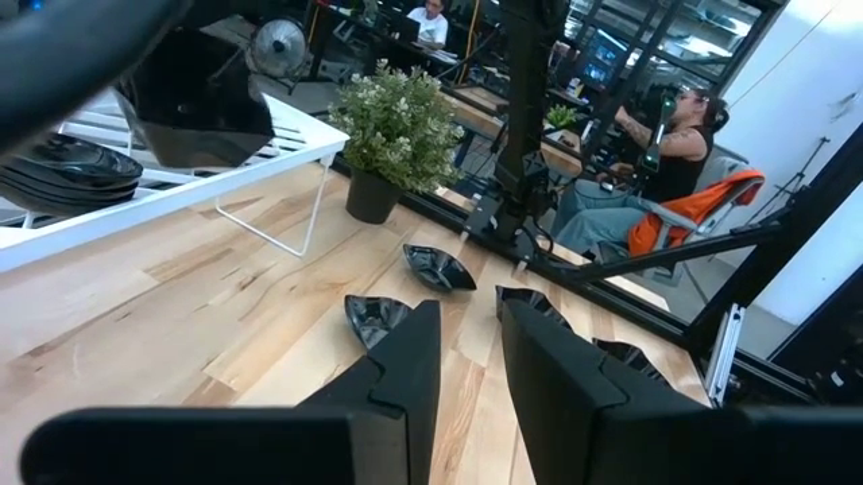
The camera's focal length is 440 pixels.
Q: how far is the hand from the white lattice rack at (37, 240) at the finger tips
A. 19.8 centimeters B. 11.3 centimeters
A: A. 19.8 centimeters
